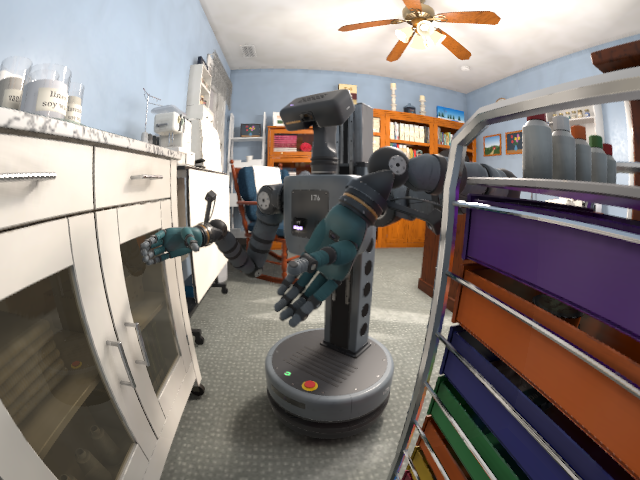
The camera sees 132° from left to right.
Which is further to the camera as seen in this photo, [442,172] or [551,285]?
[442,172]

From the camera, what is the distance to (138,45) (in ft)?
3.135

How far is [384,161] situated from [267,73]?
370.4 cm

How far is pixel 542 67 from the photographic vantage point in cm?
203.1

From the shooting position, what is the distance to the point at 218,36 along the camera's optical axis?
7.352 feet

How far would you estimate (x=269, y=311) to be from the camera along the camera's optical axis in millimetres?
1720

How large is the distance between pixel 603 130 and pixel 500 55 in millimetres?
1416

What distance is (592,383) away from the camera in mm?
104

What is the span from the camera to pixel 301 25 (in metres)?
2.168

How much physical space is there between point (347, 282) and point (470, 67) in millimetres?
3465

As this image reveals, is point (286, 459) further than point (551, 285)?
Yes

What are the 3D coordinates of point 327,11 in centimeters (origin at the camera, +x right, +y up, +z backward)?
(6.8, 206.1, -191.3)

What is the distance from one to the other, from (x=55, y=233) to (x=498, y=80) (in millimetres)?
4423

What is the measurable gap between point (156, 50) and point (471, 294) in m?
1.842

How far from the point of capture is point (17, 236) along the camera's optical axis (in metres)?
0.196

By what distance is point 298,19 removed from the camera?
80.82 inches

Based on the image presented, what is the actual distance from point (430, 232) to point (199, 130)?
170.8cm

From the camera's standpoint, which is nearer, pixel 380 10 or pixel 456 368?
pixel 456 368

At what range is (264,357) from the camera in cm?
122.0

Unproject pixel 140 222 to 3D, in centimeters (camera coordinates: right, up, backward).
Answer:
(-42.2, 4.1, -55.9)

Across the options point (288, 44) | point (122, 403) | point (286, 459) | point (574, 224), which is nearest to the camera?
point (574, 224)

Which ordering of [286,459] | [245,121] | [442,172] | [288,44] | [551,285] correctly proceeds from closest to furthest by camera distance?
[551,285] → [442,172] → [286,459] → [288,44] → [245,121]

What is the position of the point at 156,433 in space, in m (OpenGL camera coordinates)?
(-0.408, -0.482, -0.489)
